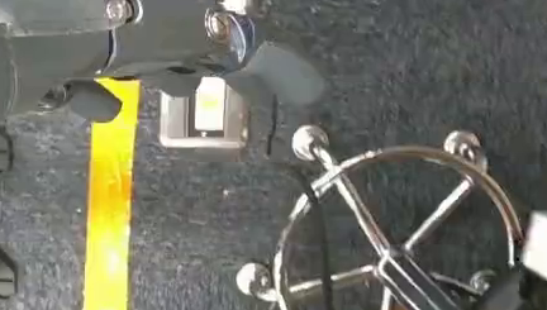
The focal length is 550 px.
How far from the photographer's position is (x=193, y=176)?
0.749 m

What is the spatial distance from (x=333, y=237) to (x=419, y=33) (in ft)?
0.960

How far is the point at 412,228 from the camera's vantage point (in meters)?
0.808

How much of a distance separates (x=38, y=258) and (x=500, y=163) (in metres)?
0.654

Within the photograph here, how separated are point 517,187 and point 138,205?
526 millimetres

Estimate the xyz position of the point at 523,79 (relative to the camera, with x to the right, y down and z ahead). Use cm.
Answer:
(32.7, -9.8, 80.5)

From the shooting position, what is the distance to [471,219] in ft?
2.700

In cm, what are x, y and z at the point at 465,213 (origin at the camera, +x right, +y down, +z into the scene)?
(26.4, 8.4, 81.9)

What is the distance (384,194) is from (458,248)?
140 mm

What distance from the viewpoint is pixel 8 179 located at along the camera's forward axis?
0.703 m

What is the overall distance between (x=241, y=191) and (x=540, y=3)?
459 mm

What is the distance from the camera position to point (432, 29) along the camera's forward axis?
0.773m

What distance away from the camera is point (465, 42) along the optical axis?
78.4 cm

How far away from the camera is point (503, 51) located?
79.5cm

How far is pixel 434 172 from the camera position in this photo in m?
0.803

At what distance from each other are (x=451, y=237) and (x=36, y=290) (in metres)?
0.595

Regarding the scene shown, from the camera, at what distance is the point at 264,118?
2.478ft

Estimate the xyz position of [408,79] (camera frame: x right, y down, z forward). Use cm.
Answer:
(17.3, -9.8, 77.6)
